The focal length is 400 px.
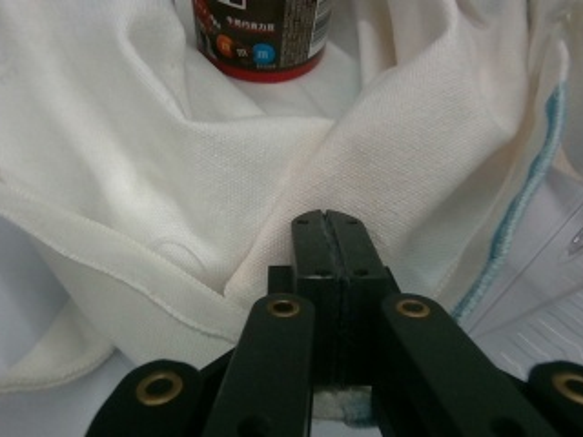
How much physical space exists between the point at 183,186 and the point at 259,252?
0.113ft

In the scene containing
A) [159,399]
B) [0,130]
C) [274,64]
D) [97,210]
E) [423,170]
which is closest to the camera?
[159,399]

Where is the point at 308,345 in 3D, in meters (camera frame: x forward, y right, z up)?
(0.062, 0.003, -0.020)

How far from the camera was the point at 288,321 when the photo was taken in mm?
68

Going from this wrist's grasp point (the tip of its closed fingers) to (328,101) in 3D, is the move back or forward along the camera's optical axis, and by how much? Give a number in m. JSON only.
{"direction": "forward", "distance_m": 0.070}

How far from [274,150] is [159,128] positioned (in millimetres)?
38

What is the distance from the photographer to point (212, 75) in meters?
0.17

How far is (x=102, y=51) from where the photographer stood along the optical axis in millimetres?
138

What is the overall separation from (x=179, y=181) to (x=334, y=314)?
0.07 metres

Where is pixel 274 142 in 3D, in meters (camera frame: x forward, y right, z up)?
(0.117, -0.005, 0.022)

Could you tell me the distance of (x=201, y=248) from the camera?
0.11 meters

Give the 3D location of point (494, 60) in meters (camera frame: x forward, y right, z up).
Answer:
(0.138, 0.071, 0.055)

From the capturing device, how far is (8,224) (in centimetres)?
12.3

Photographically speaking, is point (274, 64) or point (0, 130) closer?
point (0, 130)

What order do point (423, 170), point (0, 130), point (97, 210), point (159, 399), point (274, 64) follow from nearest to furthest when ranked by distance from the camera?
point (159, 399) → point (423, 170) → point (97, 210) → point (0, 130) → point (274, 64)

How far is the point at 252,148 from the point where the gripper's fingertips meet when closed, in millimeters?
33

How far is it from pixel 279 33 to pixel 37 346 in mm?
140

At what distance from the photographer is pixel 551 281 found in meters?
0.15

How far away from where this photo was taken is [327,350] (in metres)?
0.08

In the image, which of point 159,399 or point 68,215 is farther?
point 68,215

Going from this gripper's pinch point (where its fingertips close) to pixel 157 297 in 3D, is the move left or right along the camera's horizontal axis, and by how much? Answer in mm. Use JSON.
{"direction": "left", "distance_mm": 41}

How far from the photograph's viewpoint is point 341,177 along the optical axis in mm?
102

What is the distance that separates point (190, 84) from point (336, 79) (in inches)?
2.74

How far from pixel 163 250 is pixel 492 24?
141 millimetres

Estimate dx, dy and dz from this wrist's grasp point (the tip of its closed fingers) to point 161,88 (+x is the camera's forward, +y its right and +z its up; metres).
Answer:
(0.013, -0.050, 0.048)

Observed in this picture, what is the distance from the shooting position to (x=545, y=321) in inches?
5.53

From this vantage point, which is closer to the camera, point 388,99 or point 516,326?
point 388,99
